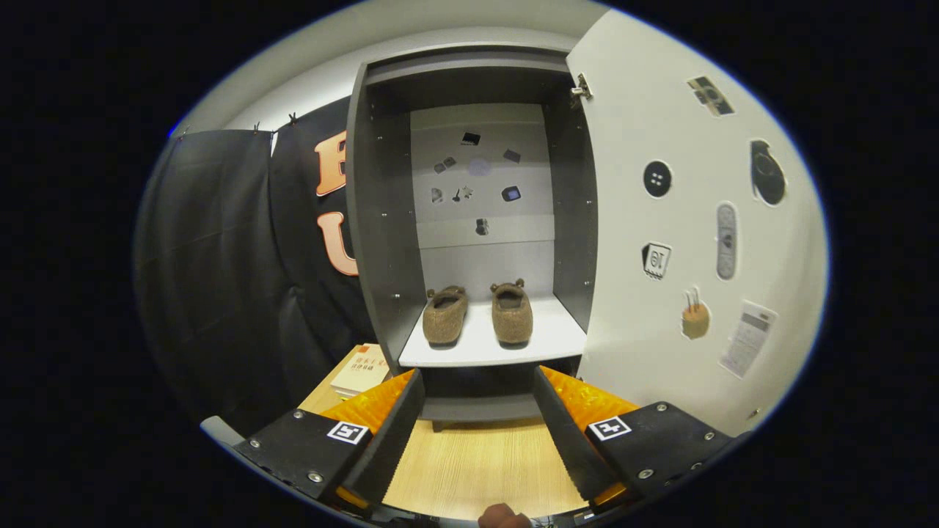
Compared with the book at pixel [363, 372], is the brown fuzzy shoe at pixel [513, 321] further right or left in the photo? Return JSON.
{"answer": "right"}
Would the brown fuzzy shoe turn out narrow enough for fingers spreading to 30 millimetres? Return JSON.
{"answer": false}
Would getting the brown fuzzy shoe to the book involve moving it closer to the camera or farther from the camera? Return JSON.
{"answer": "farther"}
